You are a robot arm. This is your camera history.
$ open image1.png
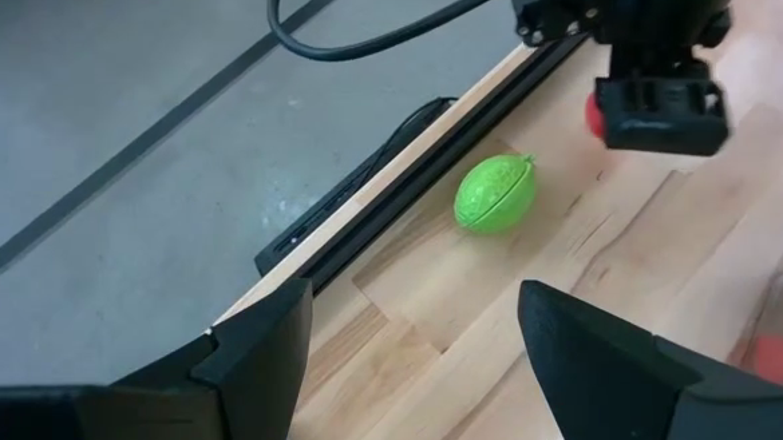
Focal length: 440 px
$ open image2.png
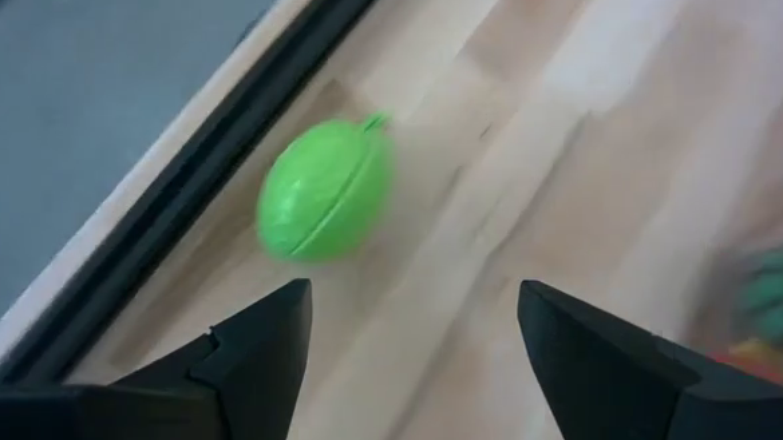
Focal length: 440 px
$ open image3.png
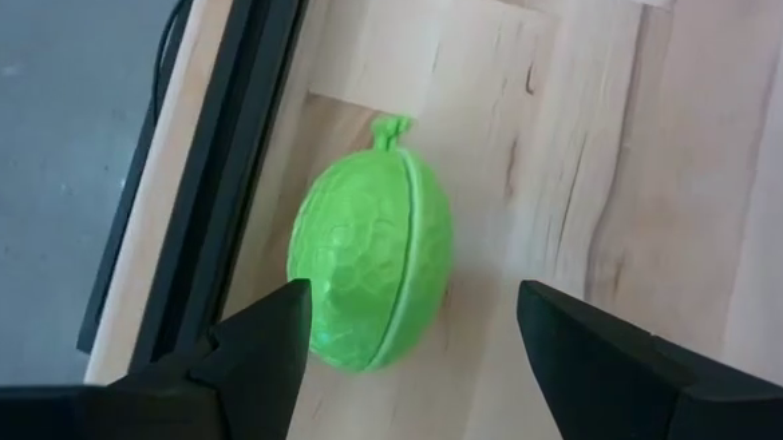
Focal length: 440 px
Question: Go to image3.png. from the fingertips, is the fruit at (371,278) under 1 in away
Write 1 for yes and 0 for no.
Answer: 1

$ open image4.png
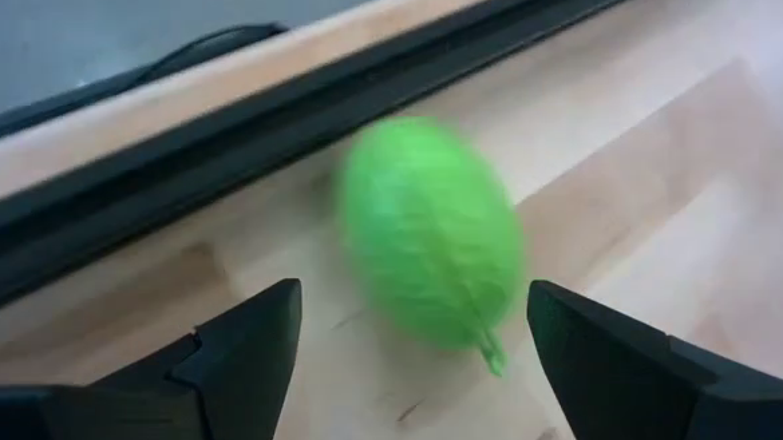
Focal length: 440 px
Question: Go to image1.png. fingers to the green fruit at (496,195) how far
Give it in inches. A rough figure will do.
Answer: roughly 8 in

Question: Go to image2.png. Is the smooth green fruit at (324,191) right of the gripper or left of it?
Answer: left

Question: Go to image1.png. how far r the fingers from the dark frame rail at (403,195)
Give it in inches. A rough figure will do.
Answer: roughly 9 in

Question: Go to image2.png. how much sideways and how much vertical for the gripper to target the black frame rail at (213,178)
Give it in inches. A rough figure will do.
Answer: left by 3 in, up by 0 in

